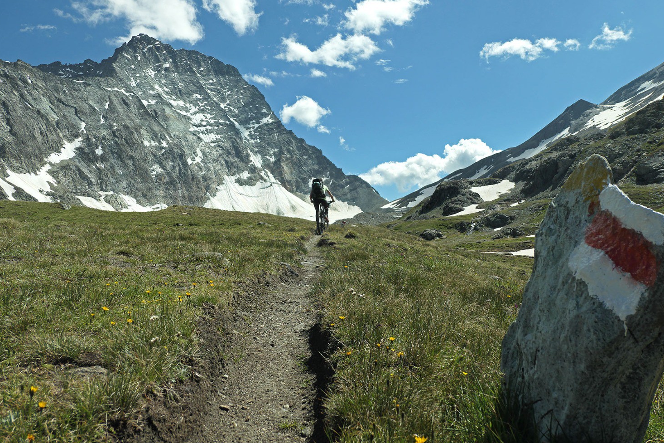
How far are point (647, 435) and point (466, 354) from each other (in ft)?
7.07

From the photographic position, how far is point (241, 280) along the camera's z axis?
371 inches

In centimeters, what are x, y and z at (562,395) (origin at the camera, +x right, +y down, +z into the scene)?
(199, 151, 287)

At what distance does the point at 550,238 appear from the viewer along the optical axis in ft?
12.2

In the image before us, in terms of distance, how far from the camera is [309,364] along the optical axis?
6.14 meters

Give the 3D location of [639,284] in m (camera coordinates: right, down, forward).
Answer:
(2.34, 0.48, 2.53)

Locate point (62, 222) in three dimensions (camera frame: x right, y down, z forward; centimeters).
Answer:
(-2121, 10, 2544)

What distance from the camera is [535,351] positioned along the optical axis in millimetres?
3285

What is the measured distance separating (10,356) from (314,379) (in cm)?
418

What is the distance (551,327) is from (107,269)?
9551 mm

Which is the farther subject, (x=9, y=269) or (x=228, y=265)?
(x=228, y=265)

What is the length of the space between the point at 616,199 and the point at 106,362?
6095 mm

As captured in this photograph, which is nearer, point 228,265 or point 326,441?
point 326,441

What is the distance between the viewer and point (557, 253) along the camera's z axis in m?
3.49

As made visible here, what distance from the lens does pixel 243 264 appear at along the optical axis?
11.4 m

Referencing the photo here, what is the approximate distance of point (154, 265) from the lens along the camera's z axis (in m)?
10.0

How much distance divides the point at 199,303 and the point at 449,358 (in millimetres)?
4951

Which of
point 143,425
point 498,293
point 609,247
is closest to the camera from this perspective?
point 609,247

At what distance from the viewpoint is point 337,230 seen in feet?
101

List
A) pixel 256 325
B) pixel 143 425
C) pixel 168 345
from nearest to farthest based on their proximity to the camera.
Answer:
1. pixel 143 425
2. pixel 168 345
3. pixel 256 325

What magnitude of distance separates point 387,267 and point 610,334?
9748 mm

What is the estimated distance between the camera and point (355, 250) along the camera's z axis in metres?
16.6

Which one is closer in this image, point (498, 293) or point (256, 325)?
point (256, 325)
